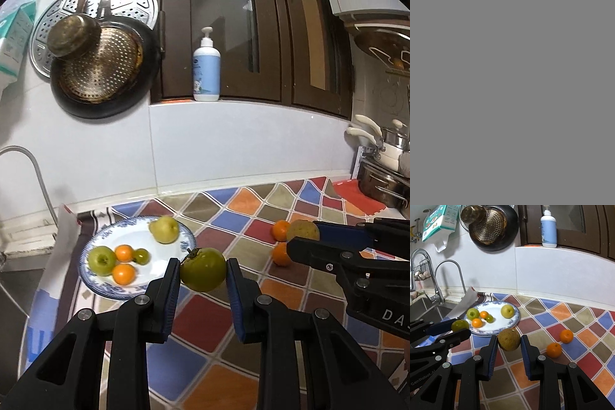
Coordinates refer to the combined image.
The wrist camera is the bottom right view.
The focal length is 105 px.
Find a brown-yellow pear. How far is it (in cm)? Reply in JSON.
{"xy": [509, 340], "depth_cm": 10.9}
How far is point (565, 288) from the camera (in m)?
0.38
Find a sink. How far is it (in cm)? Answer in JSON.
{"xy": [420, 308], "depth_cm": 58.3}
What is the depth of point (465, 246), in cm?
42.5
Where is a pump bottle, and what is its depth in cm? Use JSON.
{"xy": [549, 226], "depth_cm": 27.1}
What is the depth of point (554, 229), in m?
0.27
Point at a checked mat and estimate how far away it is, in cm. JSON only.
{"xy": [584, 328], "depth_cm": 30.4}
